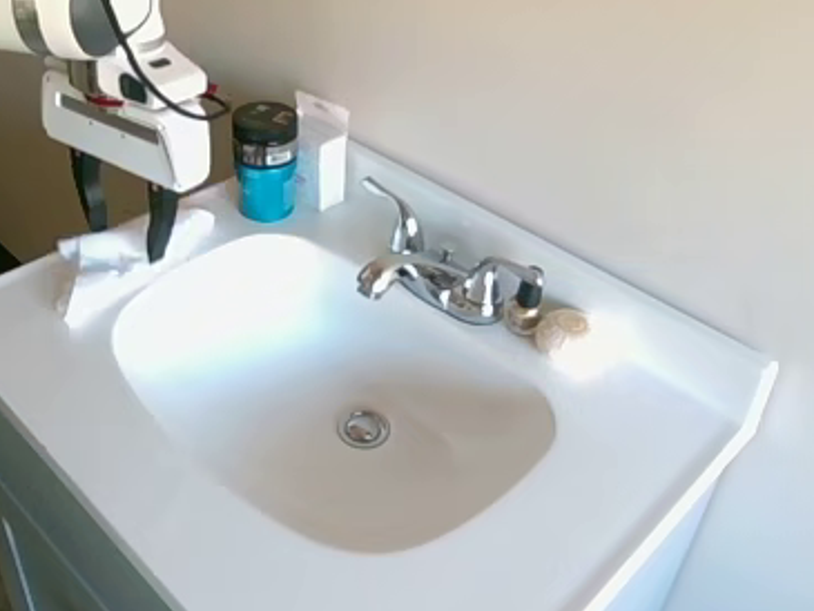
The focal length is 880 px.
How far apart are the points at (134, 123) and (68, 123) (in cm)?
9.7
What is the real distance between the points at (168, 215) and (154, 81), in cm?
14.6
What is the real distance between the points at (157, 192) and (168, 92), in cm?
11.0
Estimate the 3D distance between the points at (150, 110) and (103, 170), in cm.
15.4
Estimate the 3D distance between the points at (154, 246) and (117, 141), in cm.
10.7
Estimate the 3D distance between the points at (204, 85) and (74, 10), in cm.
15.9
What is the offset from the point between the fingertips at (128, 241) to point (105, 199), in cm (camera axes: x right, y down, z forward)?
-2.5, -4.3, 1.0
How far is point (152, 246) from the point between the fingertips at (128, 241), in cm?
5.3
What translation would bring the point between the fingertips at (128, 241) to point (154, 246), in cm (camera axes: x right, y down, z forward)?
3.6, 0.4, -4.3
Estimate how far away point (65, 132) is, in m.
0.858
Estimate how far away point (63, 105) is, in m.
0.845
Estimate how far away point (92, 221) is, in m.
0.898
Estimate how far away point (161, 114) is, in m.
0.753
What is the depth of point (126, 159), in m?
0.814
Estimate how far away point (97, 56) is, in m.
0.681
